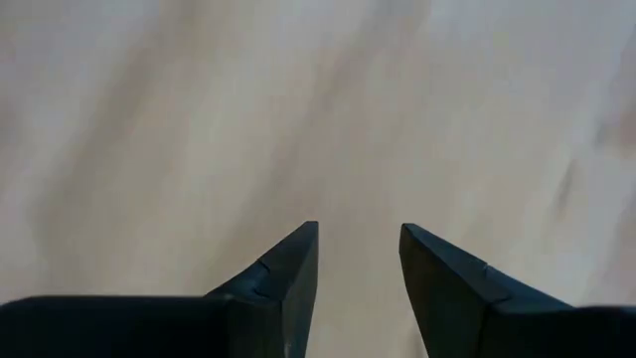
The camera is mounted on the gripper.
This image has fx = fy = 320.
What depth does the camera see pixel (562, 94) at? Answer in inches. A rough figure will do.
Estimated at 9 in.
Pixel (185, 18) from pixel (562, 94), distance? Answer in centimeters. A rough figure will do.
It comes to 26 cm.
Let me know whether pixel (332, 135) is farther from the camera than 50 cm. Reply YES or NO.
NO
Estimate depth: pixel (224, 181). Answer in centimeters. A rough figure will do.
Maybe 20 cm.
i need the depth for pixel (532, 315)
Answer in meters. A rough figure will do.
About 0.05 m.
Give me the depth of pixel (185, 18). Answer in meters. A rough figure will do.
I'd estimate 0.21 m.
